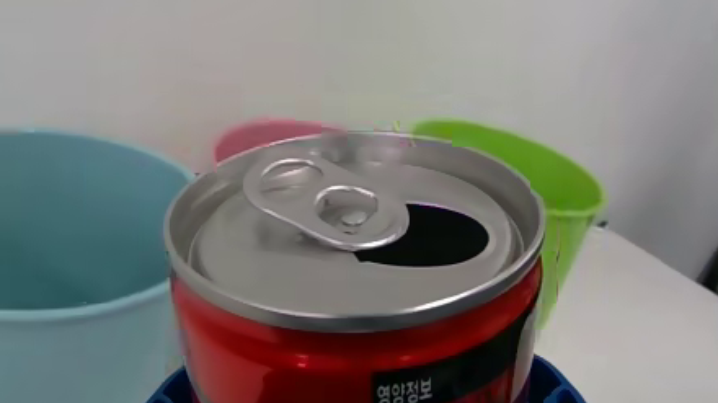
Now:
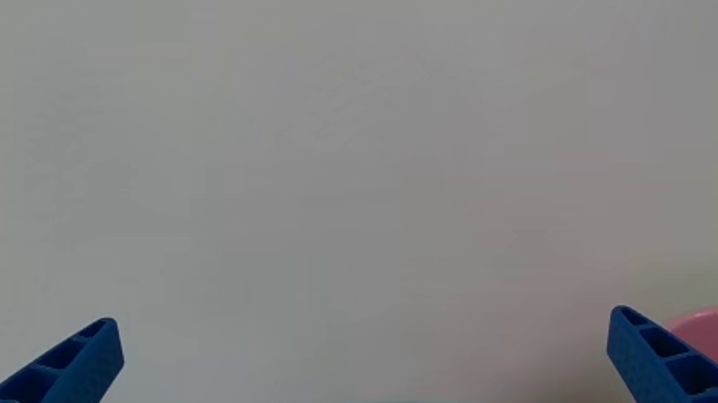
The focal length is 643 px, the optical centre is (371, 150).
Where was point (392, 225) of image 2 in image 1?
[81, 51]
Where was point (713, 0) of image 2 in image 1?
out of view
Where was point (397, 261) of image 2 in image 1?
[83, 78]
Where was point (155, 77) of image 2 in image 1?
out of view
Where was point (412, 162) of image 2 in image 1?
[98, 9]
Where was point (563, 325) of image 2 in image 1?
[209, 145]
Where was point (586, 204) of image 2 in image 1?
[228, 61]
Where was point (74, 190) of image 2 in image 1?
out of view
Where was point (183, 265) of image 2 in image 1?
out of view
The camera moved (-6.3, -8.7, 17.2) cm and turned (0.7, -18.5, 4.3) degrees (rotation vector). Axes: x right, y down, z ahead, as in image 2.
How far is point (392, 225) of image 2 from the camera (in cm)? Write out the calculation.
Same point in image 1: (81, 51)
Lens distortion: small
With the camera's turn undone = (81, 51) rotated by (-0.7, 18.5, -4.3) degrees = (300, 80)
Parallax in y = 80 - 225 = -145 px
Pixels from centre = 80 - 150 = -70 px
Depth = (focal length * move down - pixels from centre * move ahead) / parallax = (643 * (-8.7) - (-70) * 17.2) / (-145) = (-5594.1 - (-1204)) / (-145) = -4390.1 / (-145) = 30.3 cm
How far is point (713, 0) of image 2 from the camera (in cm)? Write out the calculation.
Same point in image 1: out of view, so can't triangulate
Depth by eye: about 32.1 cm
